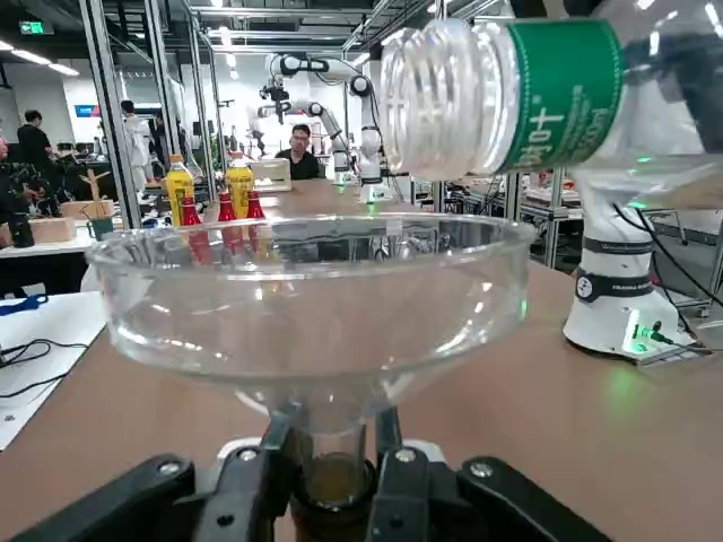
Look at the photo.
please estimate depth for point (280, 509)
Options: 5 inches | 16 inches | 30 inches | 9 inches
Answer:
5 inches
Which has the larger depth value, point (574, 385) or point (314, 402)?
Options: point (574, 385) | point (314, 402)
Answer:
point (574, 385)
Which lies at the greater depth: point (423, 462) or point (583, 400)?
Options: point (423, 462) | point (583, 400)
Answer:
point (583, 400)
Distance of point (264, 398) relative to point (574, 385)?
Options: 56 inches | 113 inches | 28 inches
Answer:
28 inches
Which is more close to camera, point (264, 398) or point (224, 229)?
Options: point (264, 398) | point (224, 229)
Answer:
point (264, 398)
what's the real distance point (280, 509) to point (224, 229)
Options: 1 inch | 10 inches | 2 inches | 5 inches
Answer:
5 inches
